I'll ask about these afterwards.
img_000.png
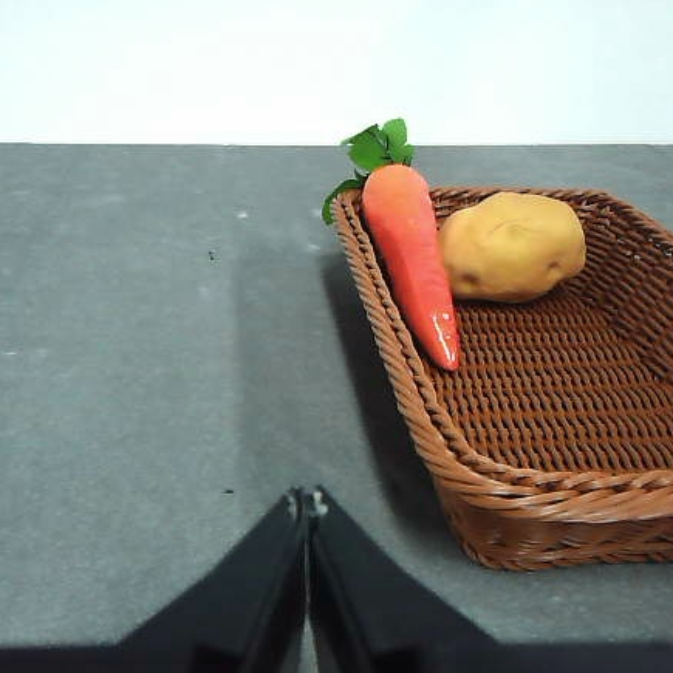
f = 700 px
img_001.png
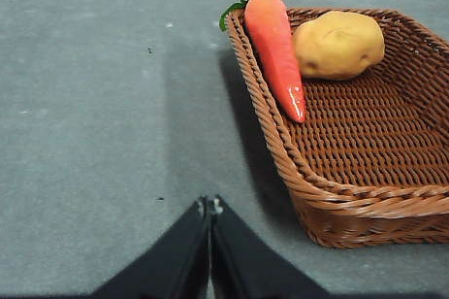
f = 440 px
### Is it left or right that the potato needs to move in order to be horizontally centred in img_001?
Left.

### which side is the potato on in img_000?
Right.

